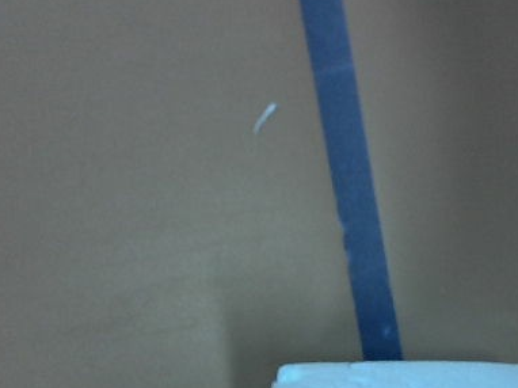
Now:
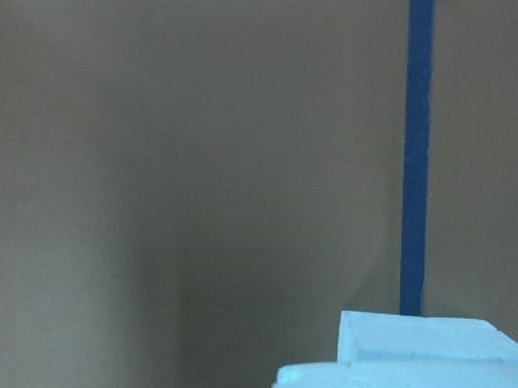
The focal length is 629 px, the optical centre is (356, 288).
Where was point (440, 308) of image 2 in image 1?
out of view
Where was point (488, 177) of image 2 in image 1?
out of view
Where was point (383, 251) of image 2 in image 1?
out of view
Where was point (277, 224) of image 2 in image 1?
out of view
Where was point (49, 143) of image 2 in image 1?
out of view
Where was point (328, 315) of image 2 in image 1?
out of view
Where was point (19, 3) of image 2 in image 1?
out of view
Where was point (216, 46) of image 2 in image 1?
out of view
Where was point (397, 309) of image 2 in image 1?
out of view
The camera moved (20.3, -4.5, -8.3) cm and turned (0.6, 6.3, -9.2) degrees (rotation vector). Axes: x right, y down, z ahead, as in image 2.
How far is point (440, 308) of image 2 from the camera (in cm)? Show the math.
Match in image 1: out of view, so can't triangulate
Depth by eye ≈ 26.3 cm
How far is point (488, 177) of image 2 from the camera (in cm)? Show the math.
Match in image 1: out of view, so can't triangulate
Depth by eye ≈ 25.5 cm
